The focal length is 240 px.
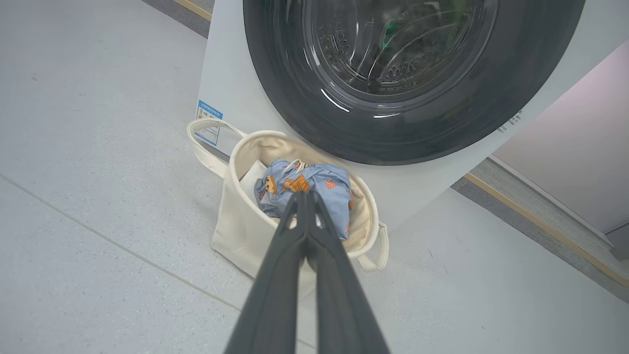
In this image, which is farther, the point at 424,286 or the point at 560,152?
the point at 560,152

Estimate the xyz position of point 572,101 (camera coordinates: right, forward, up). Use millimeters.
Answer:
(1293, 1151, 353)

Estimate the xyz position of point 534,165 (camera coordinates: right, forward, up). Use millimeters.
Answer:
(1306, 1398, 32)

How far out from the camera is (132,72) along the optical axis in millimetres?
827

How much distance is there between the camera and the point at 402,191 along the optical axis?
583mm

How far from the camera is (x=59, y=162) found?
20.06 inches

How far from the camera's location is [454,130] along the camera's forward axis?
0.429 metres

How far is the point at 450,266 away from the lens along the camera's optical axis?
856 mm

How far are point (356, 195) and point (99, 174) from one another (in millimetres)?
582

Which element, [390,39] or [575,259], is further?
[575,259]

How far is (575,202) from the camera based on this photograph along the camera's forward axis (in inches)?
55.96

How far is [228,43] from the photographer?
0.496 meters

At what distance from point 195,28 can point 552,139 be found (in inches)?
78.56

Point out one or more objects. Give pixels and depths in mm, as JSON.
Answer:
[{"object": "perforated drum", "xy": [393, 59], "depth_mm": 453}]

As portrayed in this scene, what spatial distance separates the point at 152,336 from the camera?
1.280 feet

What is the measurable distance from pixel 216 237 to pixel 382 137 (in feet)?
1.279

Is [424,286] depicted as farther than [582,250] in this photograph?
No

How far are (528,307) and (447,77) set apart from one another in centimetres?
103.2
